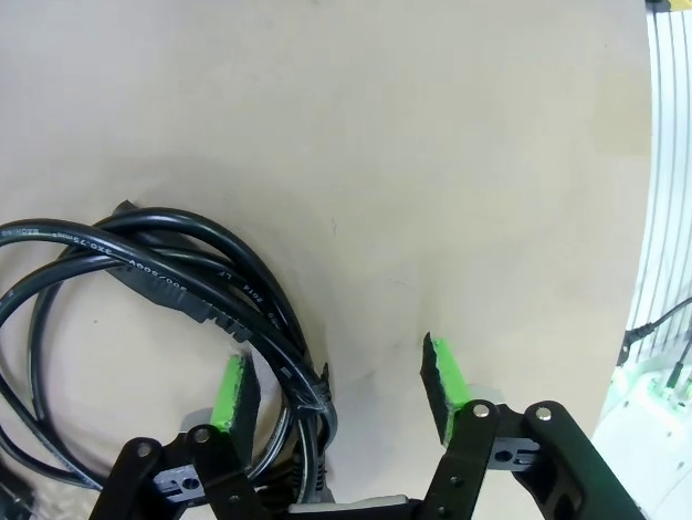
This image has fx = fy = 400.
Operator: what is distance of the point at (84, 238) to the camera
Robot: About 3.8 inches from the camera.
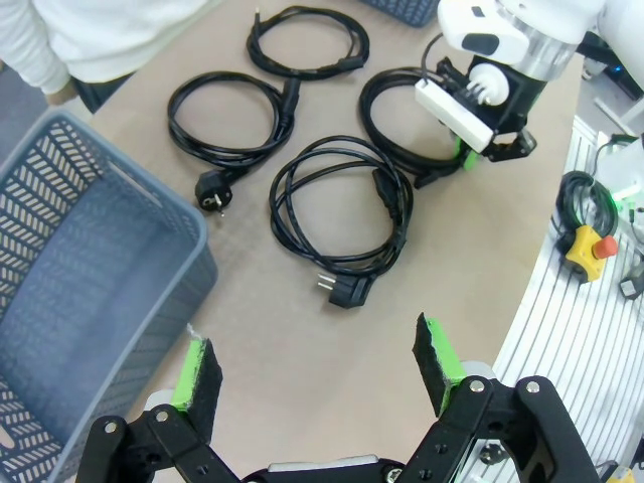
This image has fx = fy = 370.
Operator: what is distance of the point at (282, 148) to the camera
Robot: About 16.5 inches from the camera.
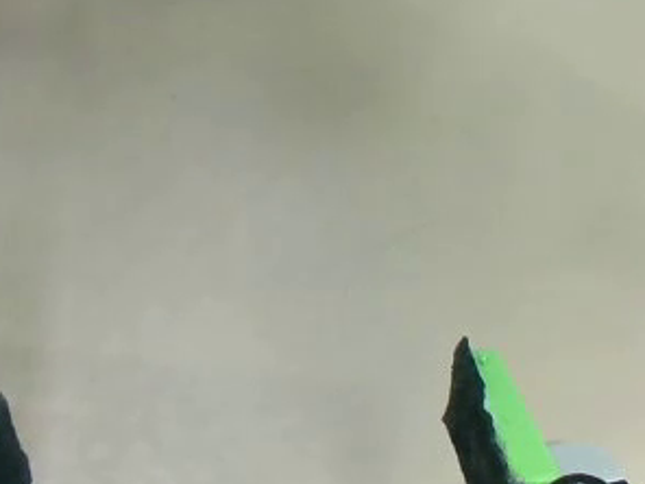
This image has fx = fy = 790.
Operator: what is distance of the point at (430, 62) to the camera
Robot: About 12.4 inches from the camera.
